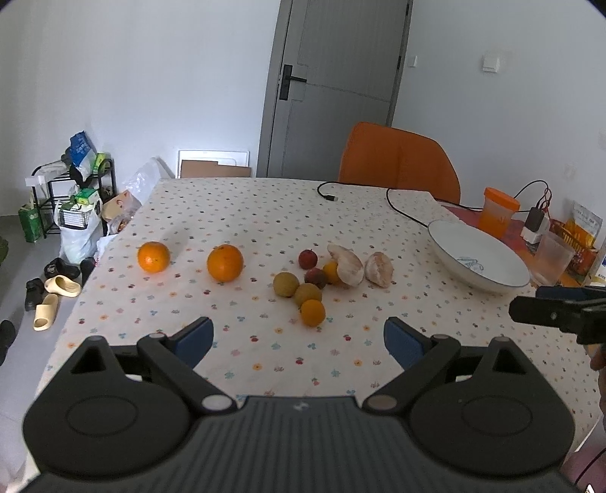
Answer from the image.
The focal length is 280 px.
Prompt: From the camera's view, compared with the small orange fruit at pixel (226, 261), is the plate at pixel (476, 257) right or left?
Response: Right.

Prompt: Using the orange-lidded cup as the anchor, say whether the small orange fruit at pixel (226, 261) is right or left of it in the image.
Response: Left.

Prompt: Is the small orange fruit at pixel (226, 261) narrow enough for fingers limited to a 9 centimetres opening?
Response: Yes.

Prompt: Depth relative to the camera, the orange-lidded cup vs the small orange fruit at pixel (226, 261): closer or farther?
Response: Farther.

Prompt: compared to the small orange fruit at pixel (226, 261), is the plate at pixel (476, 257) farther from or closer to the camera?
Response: Farther.

